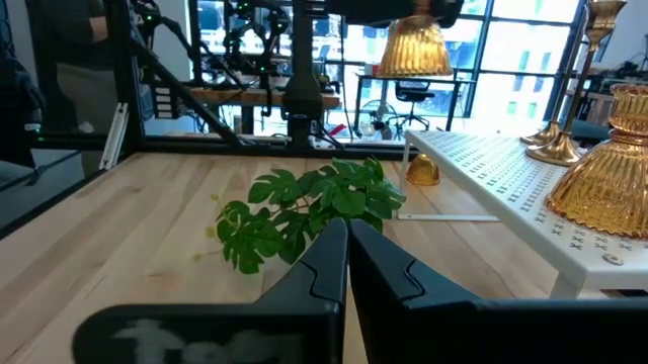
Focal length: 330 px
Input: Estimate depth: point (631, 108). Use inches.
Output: approx. 8.3 in
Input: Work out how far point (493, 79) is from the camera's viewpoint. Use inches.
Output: approx. 140.3 in
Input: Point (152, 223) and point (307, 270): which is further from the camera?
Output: point (152, 223)
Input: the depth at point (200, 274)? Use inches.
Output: approx. 14.1 in
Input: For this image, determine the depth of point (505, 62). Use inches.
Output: approx. 138.9 in
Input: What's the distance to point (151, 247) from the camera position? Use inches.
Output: approx. 15.7 in
